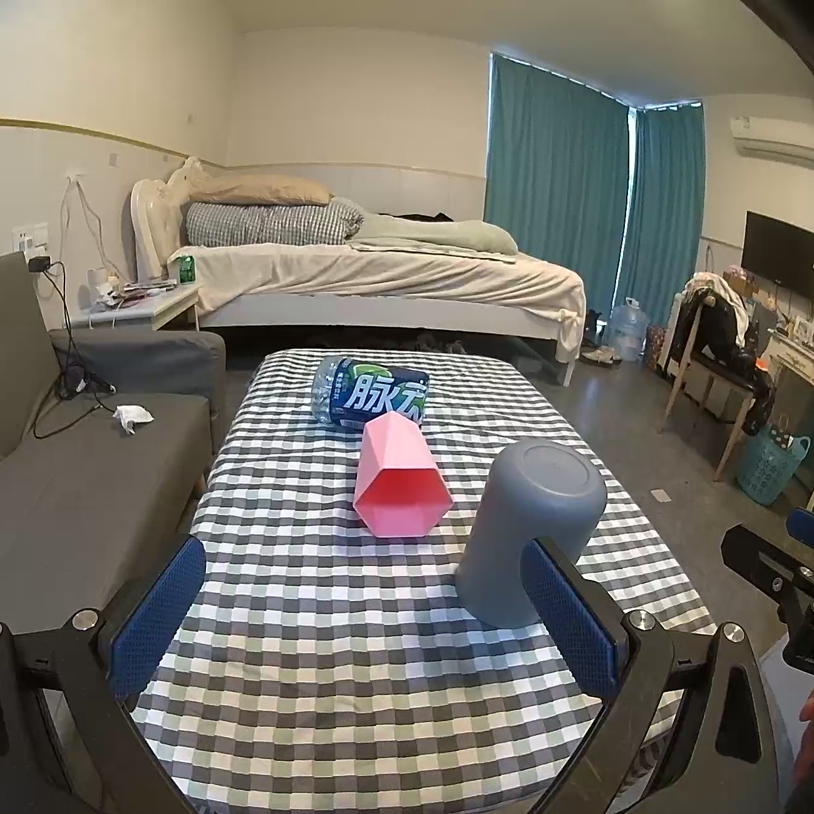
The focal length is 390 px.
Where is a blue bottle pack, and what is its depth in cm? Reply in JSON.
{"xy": [353, 391], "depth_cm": 36.5}
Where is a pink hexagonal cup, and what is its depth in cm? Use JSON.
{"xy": [402, 496], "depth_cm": 25.5}
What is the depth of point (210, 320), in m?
1.581
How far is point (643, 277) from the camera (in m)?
2.760
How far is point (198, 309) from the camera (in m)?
1.509
